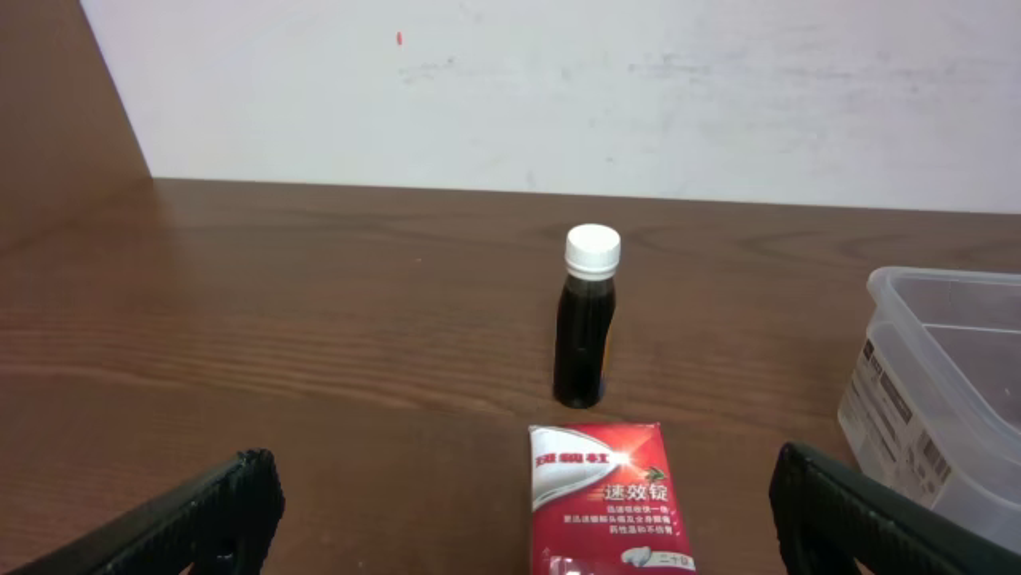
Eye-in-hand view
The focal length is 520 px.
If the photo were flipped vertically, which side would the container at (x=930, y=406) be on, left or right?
right
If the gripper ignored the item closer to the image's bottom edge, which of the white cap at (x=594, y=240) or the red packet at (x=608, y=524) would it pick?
the white cap
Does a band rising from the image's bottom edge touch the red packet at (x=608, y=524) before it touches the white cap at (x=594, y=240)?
yes
